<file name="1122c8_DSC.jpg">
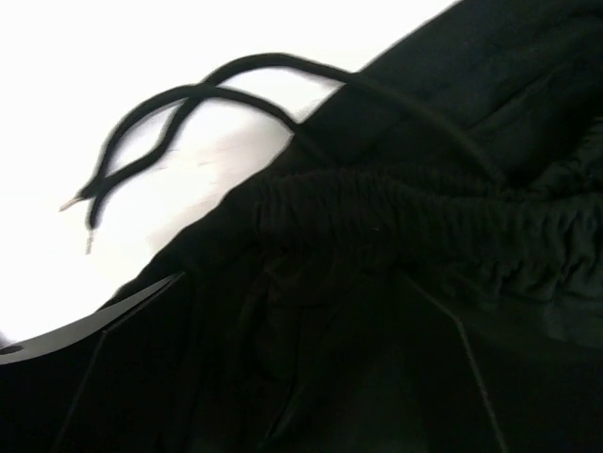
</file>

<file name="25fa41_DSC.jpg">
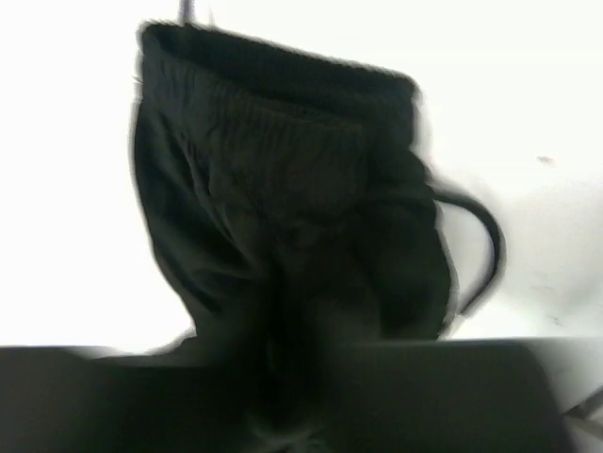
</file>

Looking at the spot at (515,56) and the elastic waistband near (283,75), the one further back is the elastic waistband near (283,75).
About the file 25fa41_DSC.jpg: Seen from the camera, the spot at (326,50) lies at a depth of 15.2 cm.
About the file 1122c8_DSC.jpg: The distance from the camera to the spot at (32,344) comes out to 8.0 cm.
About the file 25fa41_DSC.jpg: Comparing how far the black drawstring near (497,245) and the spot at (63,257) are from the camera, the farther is the spot at (63,257).
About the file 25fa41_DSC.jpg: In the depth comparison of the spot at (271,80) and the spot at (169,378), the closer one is the spot at (169,378).
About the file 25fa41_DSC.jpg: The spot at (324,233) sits 15.1 cm from the camera.
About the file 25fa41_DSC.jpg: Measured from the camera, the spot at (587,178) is 13.5 cm away.
